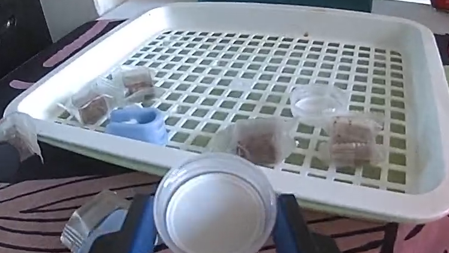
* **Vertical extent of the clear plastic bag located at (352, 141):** 30 mm
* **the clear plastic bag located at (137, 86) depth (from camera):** 283 mm
